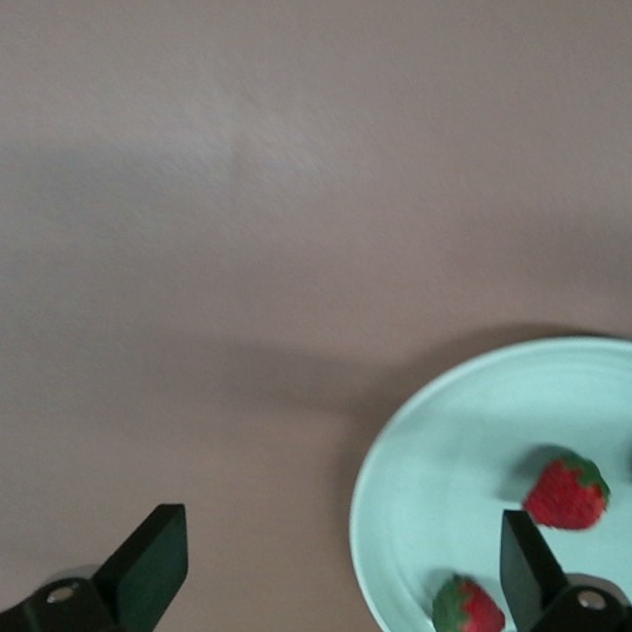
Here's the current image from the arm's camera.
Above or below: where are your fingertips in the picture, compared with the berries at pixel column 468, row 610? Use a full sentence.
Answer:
In the picture, the fingertips are above the berries at pixel column 468, row 610.
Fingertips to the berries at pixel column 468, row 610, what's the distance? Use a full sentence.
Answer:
The separation between the fingertips and the berries at pixel column 468, row 610 measures 132 mm.
